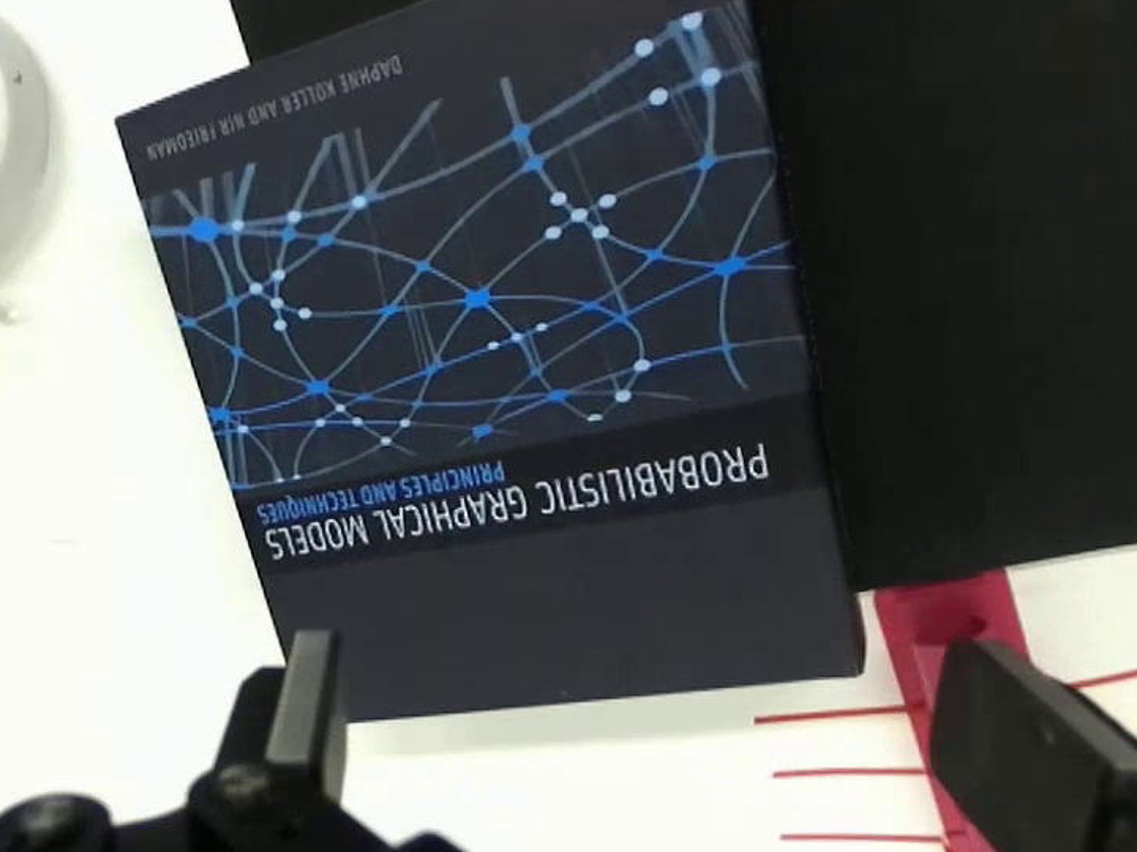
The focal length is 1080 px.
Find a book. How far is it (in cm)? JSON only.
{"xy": [463, 198], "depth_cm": 34.6}
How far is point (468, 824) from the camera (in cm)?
48.7
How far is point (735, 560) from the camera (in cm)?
35.2
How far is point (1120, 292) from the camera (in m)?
0.340
